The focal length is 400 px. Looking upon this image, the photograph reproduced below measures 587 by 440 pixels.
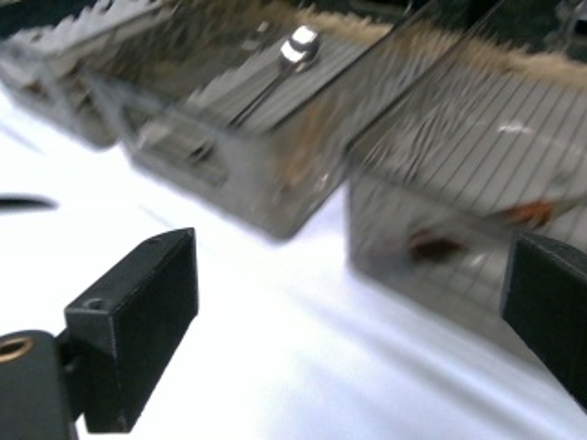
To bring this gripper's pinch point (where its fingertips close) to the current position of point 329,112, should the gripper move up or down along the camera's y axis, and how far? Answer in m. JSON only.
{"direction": "up", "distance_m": 0.063}

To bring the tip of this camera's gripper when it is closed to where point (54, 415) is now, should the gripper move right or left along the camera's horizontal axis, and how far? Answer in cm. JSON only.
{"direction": "left", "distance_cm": 4.2}

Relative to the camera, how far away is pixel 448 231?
145mm

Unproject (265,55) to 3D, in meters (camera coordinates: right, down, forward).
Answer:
(-0.026, -0.152, 0.369)

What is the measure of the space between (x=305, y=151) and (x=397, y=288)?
0.08 metres

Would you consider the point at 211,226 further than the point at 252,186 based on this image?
Yes

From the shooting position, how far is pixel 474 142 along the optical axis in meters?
0.27

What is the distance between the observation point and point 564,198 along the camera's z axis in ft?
0.74

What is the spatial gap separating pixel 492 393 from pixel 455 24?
26.6cm

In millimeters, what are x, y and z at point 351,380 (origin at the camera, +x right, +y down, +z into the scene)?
(26, 71, 175)

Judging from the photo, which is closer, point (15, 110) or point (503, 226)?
point (503, 226)

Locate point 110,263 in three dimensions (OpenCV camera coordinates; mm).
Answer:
(-107, 25, 239)

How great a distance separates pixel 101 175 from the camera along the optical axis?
29.7cm

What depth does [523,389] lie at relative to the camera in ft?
0.53

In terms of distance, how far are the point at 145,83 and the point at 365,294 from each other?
21.5 centimetres

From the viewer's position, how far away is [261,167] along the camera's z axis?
0.632ft

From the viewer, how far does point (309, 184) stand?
224mm

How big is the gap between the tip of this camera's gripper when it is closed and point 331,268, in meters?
0.10

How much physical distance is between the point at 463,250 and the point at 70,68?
0.887 feet

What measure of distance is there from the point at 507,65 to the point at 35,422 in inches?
14.68

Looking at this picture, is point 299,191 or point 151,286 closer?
point 151,286

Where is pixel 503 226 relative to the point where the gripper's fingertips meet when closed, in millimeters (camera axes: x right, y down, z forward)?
(54, -4, 14)

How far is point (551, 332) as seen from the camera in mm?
79

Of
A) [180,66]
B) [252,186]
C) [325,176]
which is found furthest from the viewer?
[180,66]

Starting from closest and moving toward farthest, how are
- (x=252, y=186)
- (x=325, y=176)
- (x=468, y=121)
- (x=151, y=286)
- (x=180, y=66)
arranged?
1. (x=151, y=286)
2. (x=252, y=186)
3. (x=325, y=176)
4. (x=468, y=121)
5. (x=180, y=66)

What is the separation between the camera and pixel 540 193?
0.751ft

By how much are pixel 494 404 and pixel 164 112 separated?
20.7cm
